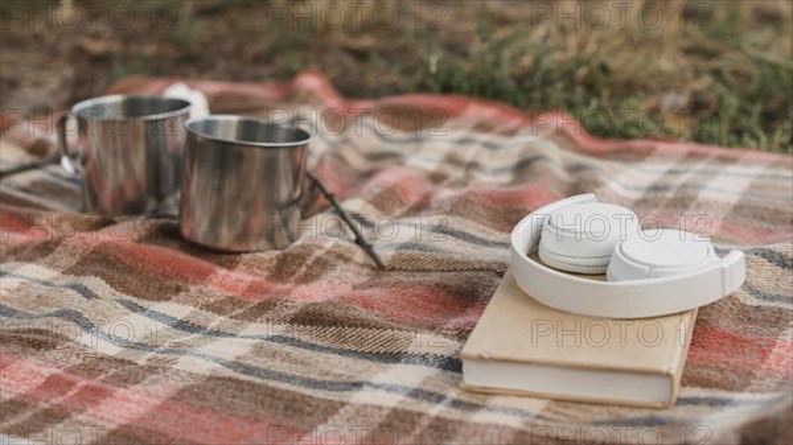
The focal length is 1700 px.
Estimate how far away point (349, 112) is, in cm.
167.5
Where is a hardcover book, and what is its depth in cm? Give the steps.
Location: (575, 353)
Edge pixels: (467, 342), (683, 361)
Span in pixels = √((683 - 467)² + (361 - 342)²) = 217 px
Physical span ≈ 13.1 cm
Depth = focal length × physical span / span in pixels = 1700 × 13.1 / 217 = 102.6 cm
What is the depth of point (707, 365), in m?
1.07
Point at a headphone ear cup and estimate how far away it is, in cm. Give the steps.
Location: (658, 255)
Edge pixels: (608, 264), (713, 247)
Span in pixels = √((713 - 608)² + (264 - 247)²) = 106 px
Physical span ≈ 6.6 cm
Depth = focal length × physical span / span in pixels = 1700 × 6.6 / 106 = 105.8 cm
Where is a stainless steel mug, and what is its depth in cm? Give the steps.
Location: (242, 182)
Edge pixels: (231, 251), (253, 118)
Span in pixels = √((253 - 231)² + (251 - 118)²) = 135 px
Physical span ≈ 10.1 cm
Depth = focal length × physical span / span in pixels = 1700 × 10.1 / 135 = 127.2 cm
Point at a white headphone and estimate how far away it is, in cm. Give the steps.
Location: (623, 262)
Edge pixels: (512, 246), (742, 283)
Span in pixels = √((742 - 512)² + (283 - 246)²) = 233 px
Physical span ≈ 14.5 cm
Depth = focal length × physical span / span in pixels = 1700 × 14.5 / 233 = 105.8 cm
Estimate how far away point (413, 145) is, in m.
1.58
